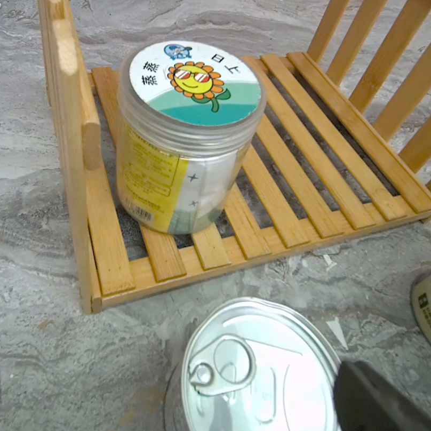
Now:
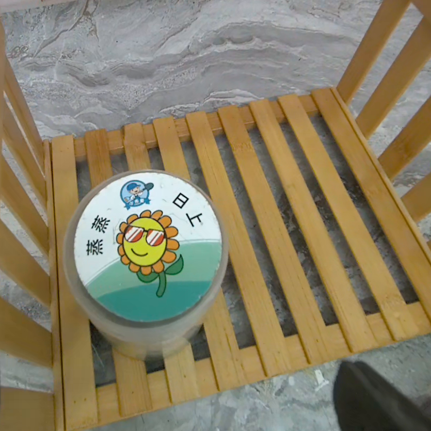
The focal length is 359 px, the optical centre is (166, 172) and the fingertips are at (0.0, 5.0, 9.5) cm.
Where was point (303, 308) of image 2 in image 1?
[309, 198]
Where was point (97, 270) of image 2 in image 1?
[155, 94]
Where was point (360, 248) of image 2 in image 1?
[348, 158]
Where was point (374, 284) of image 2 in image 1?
[364, 182]
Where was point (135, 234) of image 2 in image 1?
[184, 74]
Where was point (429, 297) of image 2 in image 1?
[407, 190]
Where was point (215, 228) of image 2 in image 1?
[251, 75]
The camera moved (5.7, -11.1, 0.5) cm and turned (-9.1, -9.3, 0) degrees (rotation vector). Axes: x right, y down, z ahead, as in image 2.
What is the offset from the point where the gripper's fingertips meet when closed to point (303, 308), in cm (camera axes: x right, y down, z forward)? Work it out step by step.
In image 1: (309, 198)
Lens distortion: small
Without the rotation = (309, 198) rotated by (9.1, 9.3, 0) degrees = (382, 141)
Shift in y = 141 - 308 = -167 px
Pixels from centre = 141 - 172 = -31 px
Depth = (focal length · move down - pixels from centre · move ahead) / shift = (359 · (-11.1) - (-31) · 0.5) / (-167) = (-3984.9 - (-15.5)) / (-167) = -3969.4 / (-167) = 23.8 cm
Right of the camera ≈ 9.0 cm
Down from the camera ≈ 8.4 cm
Offset = (right, down, depth) - fingertips = (9.0, 8.4, 23.8) - (0.0, 5.0, 9.5) = (9.0, 3.4, 14.3) cm
Would closing now pinch that exact spot? no
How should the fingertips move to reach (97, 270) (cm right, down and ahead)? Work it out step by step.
In image 1: (155, 94)
Lens distortion: small
Without the rotation = (155, 94) rotated by (9.1, 9.3, 0) degrees = (215, 31)
Shift in y = 31 - 270 = -239 px
Pixels from centre = 31 - 172 = -141 px
Depth = (focal length · move down - pixels from centre · move ahead) / shift = (359 · (-11.1) - (-141) · 0.5) / (-239) = (-3984.9 - (-70.5)) / (-239) = -3914.4 / (-239) = 16.4 cm
Right of the camera ≈ -3.1 cm
Down from the camera ≈ 4.2 cm
Offset = (right, down, depth) - fingertips = (-3.1, 4.2, 16.4) - (0.0, 5.0, 9.5) = (-3.1, -0.8, 6.9) cm
Would closing now pinch that exact spot? no
